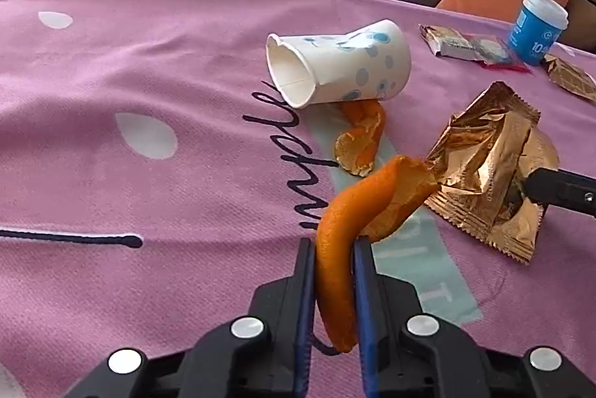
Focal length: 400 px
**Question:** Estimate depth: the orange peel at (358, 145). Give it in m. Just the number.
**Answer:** 0.220

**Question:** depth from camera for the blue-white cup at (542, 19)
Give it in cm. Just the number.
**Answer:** 39.6

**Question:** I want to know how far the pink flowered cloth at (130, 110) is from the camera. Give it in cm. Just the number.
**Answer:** 19.5

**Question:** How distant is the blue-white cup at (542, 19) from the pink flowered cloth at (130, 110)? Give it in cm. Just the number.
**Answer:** 42.0

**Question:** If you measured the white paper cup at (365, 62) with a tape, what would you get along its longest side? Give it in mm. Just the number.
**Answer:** 90

